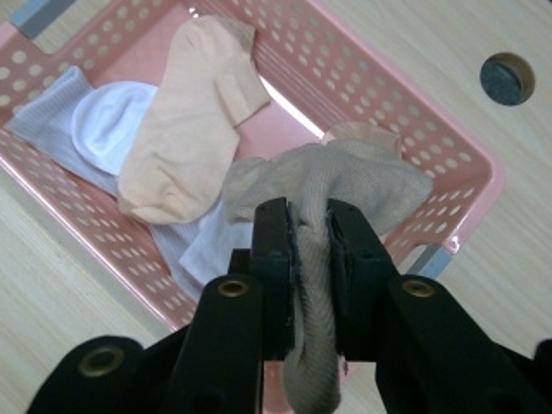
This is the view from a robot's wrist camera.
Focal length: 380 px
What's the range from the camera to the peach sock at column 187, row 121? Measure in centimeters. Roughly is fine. 30 cm
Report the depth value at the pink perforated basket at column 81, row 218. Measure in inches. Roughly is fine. 9 in
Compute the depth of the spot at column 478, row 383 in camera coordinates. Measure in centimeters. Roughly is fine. 5 cm
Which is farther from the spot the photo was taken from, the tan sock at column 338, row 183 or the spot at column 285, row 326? the tan sock at column 338, row 183
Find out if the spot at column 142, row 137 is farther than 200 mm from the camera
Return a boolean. true
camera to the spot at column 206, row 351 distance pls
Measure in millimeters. 56 mm
